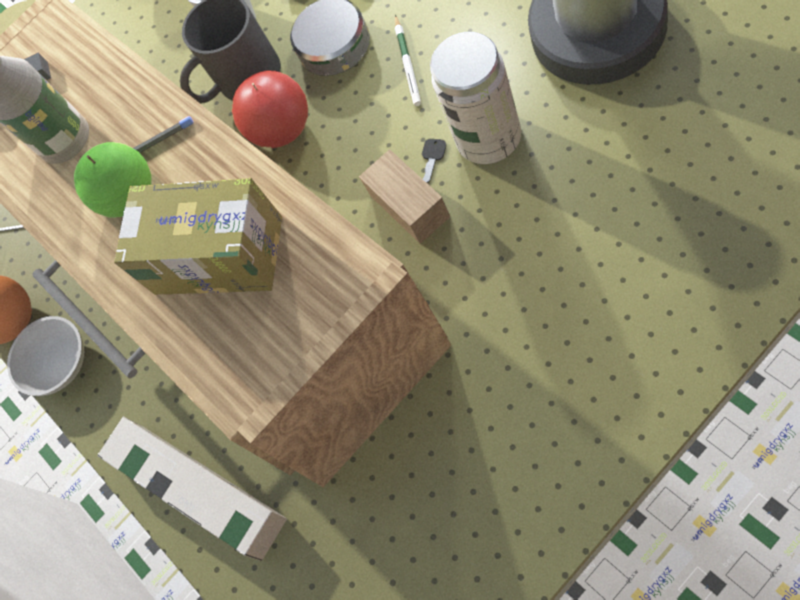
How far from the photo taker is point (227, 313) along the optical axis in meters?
0.762

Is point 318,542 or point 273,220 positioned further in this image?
point 318,542

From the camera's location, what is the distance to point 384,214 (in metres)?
0.956

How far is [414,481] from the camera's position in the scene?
33.10 inches

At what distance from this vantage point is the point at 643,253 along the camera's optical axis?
86.7 cm

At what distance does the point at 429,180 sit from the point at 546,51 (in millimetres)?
174

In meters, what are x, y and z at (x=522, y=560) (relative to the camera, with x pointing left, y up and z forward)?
(-0.104, -0.220, 0.790)

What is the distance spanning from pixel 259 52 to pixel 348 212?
21.0cm

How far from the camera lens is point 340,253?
2.480ft

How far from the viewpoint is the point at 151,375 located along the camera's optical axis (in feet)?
3.133

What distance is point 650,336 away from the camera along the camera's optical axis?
2.741 ft

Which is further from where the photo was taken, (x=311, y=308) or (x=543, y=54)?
(x=543, y=54)

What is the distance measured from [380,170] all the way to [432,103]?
116 millimetres

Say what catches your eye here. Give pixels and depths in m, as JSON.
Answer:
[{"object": "bowl", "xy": [45, 356], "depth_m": 0.993}, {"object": "jar", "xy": [476, 97], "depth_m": 0.842}]

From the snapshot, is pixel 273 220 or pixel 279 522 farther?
pixel 279 522

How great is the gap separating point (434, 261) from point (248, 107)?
0.253m

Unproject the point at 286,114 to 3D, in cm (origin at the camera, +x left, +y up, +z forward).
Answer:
(11.7, 19.2, 96.7)

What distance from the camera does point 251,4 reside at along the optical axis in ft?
3.587
